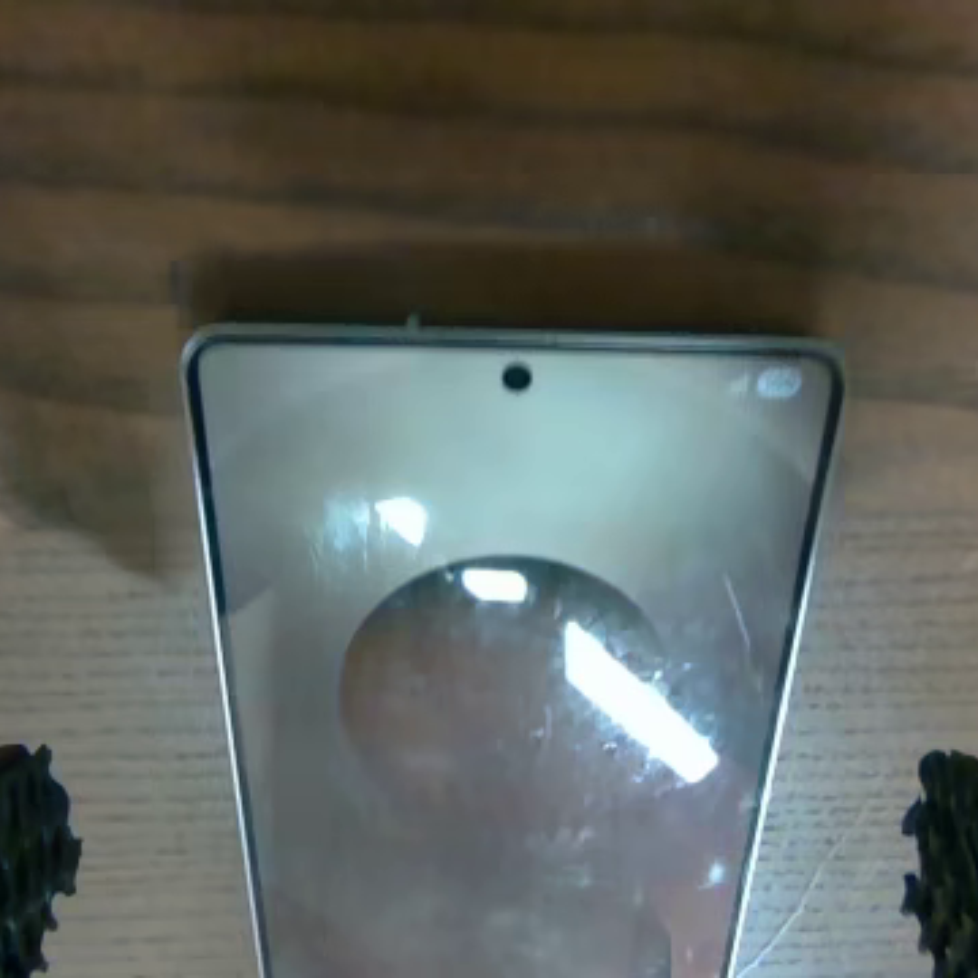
(1) Compute the distance along the gripper's forward axis from the finger tips to the phone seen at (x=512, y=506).
Solution: 26 millimetres.
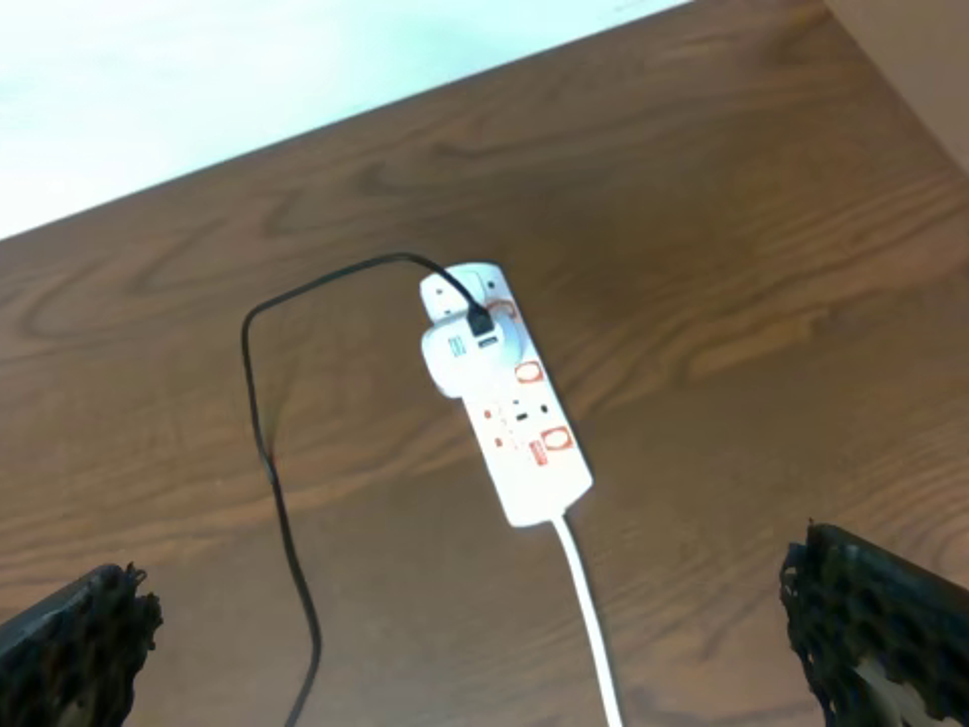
(2) Compute the distance along the gripper's forward axis from the finger tips to the white adapter seen at (x=487, y=370).
Solution: 341 millimetres.
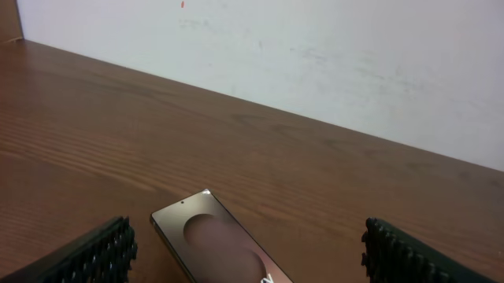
(3) Compute the distance along the gripper's forward axis from the finger tips to the phone.
Solution: 105 millimetres.
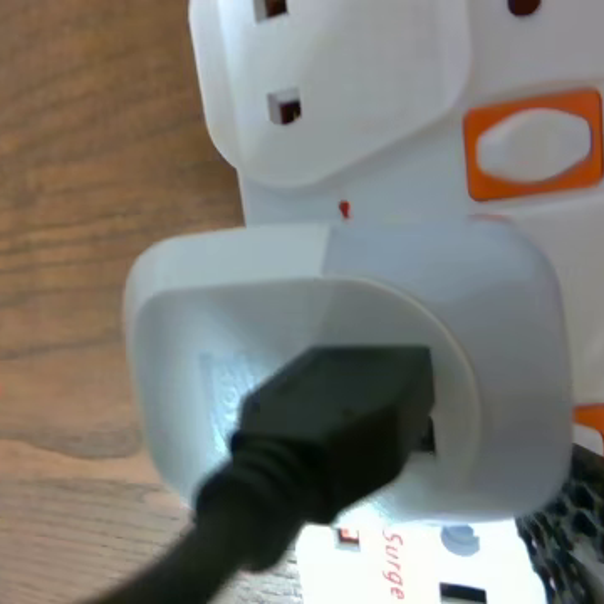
(4) Compute the distance along the gripper's forward axis from the finger tips to the outlet seen at (x=331, y=74).
Solution: 31 millimetres.
